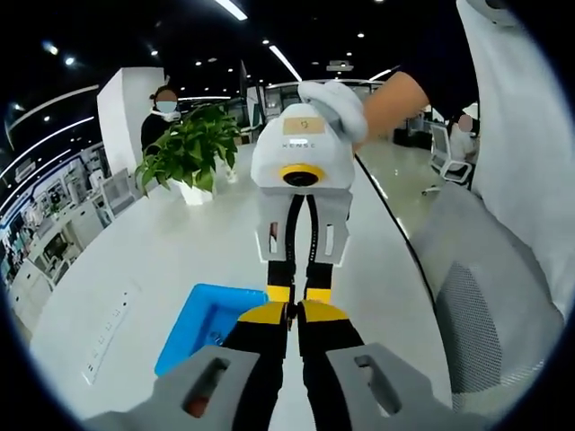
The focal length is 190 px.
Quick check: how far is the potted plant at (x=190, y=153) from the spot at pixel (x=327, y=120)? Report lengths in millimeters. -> 470 millimeters
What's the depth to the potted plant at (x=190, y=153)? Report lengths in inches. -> 17.7 inches
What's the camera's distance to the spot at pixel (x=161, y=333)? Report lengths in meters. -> 0.219 meters
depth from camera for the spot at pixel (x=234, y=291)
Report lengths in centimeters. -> 24.5 centimeters
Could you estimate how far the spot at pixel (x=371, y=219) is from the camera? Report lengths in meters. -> 0.439 meters
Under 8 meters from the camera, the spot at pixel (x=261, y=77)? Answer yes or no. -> Yes
